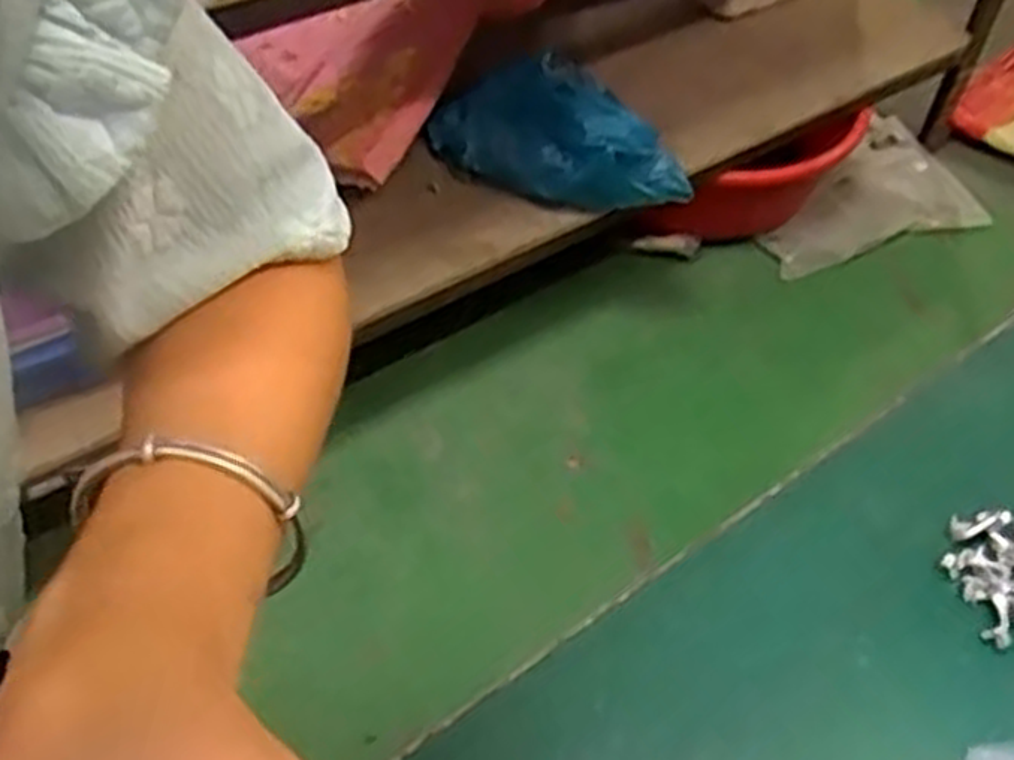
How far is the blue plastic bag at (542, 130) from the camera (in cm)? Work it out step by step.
Edge pixels: (464, 91), (691, 198)
Physical size: about 28.0 cm
Apparent size = sqrt((691 - 464)^2 + (198 - 91)^2) = 251 px
Focal length: about 1060 px
Depth = focal length * physical size / apparent size = 1060 * 28.0 / 251 = 118.2 cm
